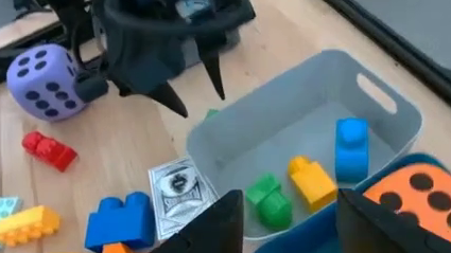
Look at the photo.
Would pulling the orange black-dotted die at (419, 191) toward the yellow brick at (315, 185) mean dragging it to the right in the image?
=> no
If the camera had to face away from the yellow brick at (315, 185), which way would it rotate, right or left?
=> left
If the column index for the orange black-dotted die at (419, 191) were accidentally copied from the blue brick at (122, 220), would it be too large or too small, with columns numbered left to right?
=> too small
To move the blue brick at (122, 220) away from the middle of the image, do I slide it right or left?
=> left
